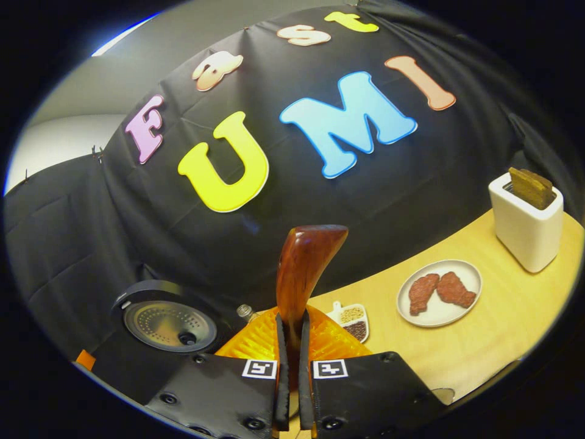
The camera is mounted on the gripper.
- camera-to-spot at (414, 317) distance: 0.308 meters
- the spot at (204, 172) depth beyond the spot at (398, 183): 0.084 meters
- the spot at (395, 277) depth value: 0.491 meters
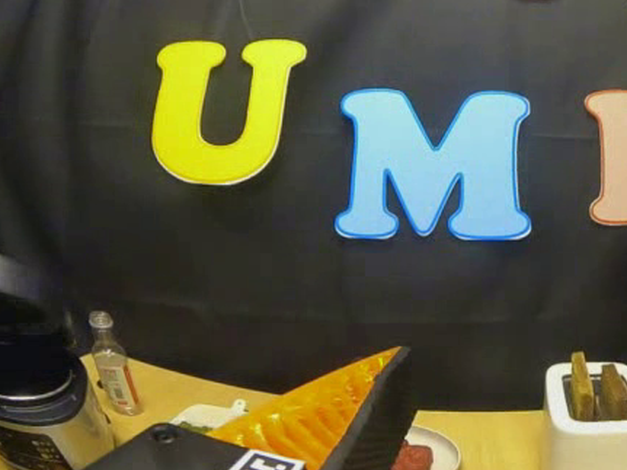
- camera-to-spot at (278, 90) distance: 0.884 meters
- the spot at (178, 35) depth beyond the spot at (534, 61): 0.148 meters
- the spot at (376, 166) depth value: 0.865 meters
